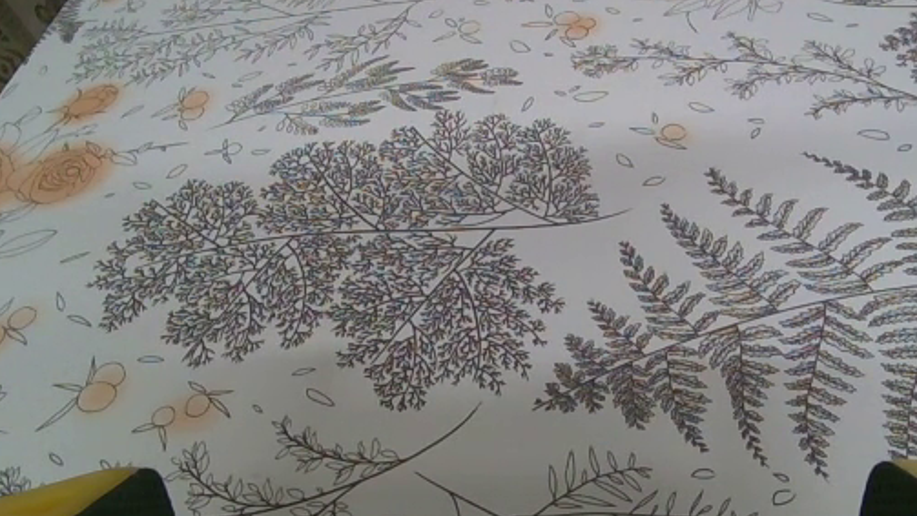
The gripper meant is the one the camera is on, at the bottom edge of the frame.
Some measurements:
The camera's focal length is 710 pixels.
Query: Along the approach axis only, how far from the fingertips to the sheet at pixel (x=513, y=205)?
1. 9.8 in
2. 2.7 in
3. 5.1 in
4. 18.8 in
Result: 3
